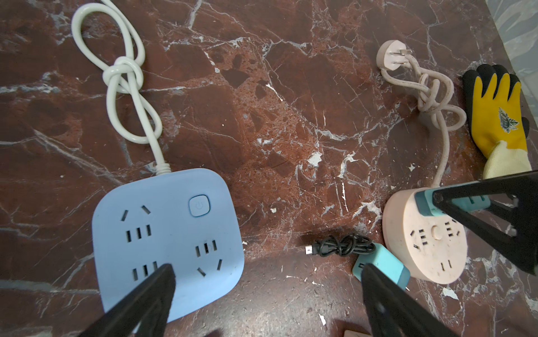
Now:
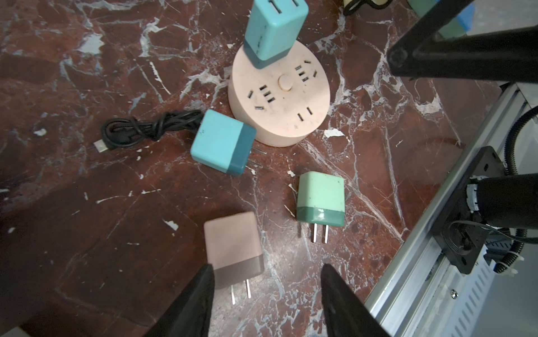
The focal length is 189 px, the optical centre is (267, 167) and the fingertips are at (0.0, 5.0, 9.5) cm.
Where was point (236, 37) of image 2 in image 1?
[397, 182]
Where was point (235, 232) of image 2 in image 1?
out of view
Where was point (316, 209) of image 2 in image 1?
out of view
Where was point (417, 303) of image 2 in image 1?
out of view
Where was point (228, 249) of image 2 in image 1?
out of view
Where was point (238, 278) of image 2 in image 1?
out of view
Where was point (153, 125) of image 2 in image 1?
[347, 245]
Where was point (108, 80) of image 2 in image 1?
[316, 187]
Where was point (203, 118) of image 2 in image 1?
[377, 253]
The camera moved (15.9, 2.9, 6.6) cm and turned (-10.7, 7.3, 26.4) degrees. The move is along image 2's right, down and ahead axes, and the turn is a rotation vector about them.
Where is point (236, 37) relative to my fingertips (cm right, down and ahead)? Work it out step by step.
Match in image 1: (397, 182)
Lens distortion: small
Without the rotation = (397, 182) rotated by (10.7, -7.3, -26.4) degrees = (354, 96)
Disparity in x = 354 − 236 = 118 px
Pixels from centre = 354 − 267 = 87 px
Depth = (focal length × move right − pixels from centre × move ahead) ÷ disparity = (189 × 15.9 − 87 × 6.6) ÷ 118 = (3005.1 − 574.2) ÷ 118 = 2430.9 ÷ 118 = 20.6 cm
Right of the camera ≈ -3.4 cm
Down from the camera ≈ -13.3 cm
From the fingertips = (right, down, depth) − fingertips = (-3.4, -13.3, 20.6) − (0.0, 5.0, 9.5) = (-3.4, -18.3, 11.1) cm
If I closed now, would that point be between the fingertips? no
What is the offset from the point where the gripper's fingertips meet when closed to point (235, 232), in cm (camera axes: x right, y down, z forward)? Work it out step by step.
Match in image 1: out of view, so can't triangulate
Depth ≈ 14.5 cm
Right of the camera ≈ -2.4 cm
Down from the camera ≈ 4.7 cm
From the fingertips = (right, down, depth) − fingertips = (-2.4, 4.7, 14.5) − (0.0, 5.0, 9.5) = (-2.4, -0.3, 5.0) cm
If I closed now, would that point be between the fingertips? no
